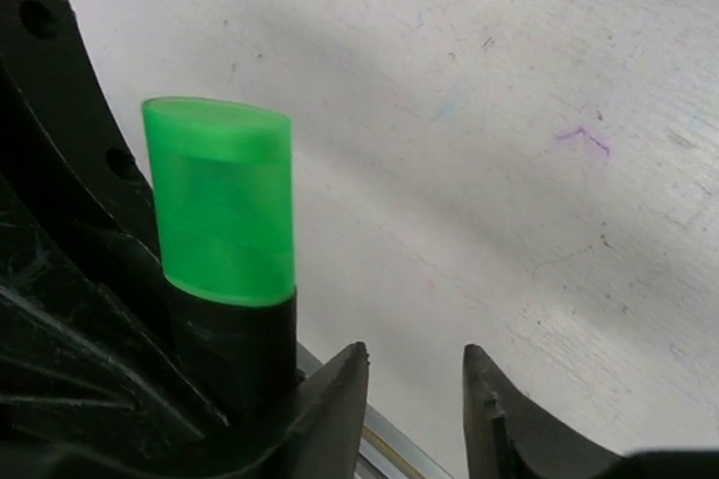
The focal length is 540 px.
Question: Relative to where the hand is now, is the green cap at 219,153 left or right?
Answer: left

